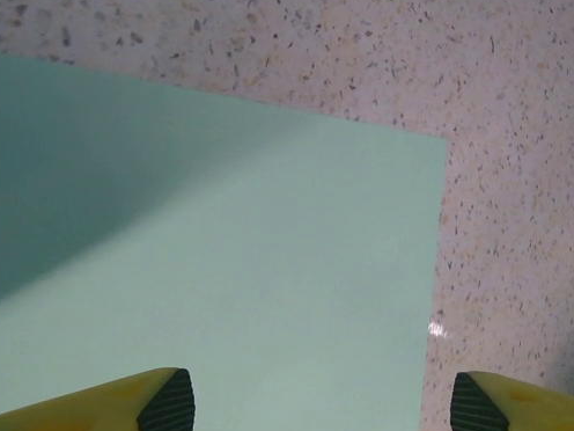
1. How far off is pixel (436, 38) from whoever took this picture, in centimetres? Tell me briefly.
The range from the camera to pixel (436, 38) is 19.5 cm.
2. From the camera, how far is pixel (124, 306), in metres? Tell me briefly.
Pixel (124, 306) lies at roughly 0.136 m from the camera.
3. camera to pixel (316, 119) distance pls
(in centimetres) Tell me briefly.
Looking through the camera, pixel (316, 119) is about 16.6 cm away.
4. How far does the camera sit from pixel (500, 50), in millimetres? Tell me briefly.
Relative to the camera, pixel (500, 50) sits at a depth of 219 mm.
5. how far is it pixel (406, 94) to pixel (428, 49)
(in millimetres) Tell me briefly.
Pixel (406, 94) and pixel (428, 49) sit about 24 mm from each other.
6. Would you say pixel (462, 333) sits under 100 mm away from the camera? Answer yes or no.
no
